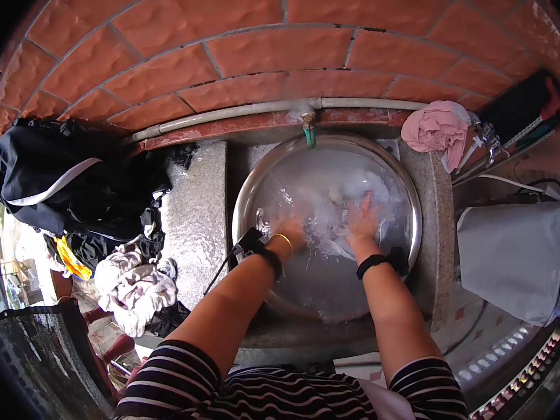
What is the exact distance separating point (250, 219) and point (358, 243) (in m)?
0.275

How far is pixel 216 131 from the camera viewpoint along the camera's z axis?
43.0cm

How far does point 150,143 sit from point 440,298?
0.803m

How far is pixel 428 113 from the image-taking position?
0.337m

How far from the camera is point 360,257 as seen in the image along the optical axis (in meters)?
0.480

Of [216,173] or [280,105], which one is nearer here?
[280,105]

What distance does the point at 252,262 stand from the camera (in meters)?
0.379

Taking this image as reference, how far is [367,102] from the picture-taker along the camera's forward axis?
386 mm

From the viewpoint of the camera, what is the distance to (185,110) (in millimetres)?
392

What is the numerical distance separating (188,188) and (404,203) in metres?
0.564

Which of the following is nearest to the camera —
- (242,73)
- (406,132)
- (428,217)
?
(242,73)

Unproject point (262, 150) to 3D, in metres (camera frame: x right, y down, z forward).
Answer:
(-0.051, -0.169, 0.599)

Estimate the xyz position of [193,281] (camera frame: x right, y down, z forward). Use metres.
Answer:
(-0.215, 0.175, 0.480)

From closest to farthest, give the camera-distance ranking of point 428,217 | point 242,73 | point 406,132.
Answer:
1. point 242,73
2. point 406,132
3. point 428,217

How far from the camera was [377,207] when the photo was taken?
1.773 ft

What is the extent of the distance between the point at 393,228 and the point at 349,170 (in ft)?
0.658

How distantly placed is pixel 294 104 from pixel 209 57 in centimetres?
20.3

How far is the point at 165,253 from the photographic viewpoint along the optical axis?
495 mm

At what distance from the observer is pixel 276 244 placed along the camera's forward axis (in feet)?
1.467

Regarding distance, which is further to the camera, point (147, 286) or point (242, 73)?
point (147, 286)

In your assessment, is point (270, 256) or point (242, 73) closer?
point (242, 73)

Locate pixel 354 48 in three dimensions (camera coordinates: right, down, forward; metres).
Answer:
(0.105, -0.236, 0.234)

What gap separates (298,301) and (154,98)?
21.90 inches
